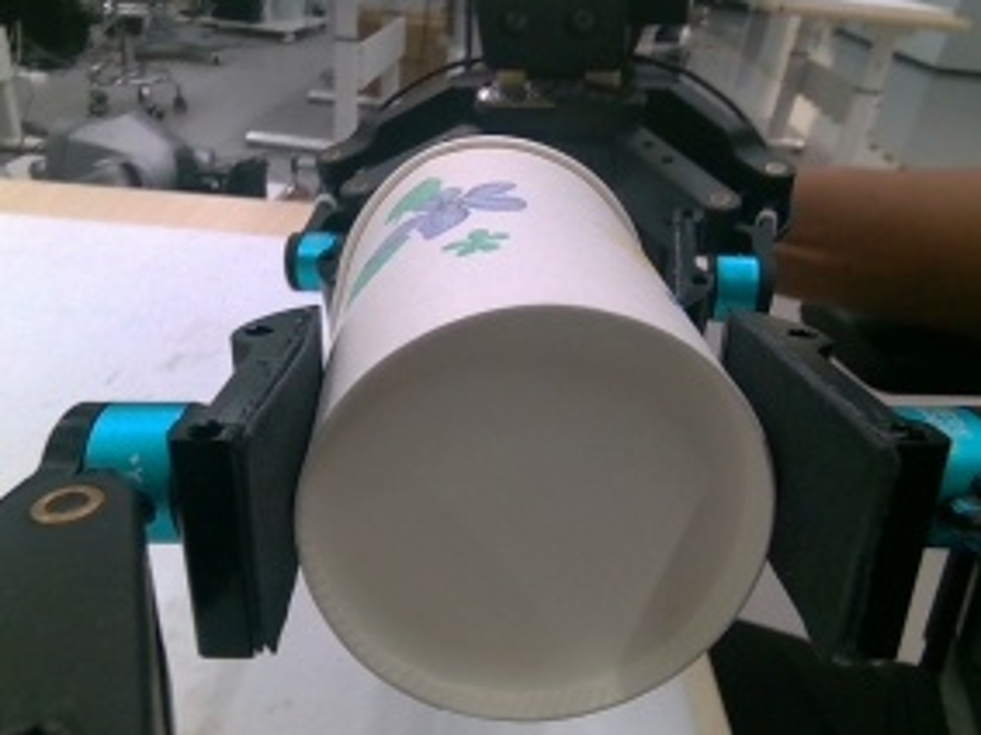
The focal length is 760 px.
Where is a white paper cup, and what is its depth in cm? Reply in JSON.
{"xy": [532, 511], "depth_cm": 8.0}
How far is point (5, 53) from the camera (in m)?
2.33
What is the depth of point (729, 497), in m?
0.08
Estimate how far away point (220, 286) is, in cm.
44.0
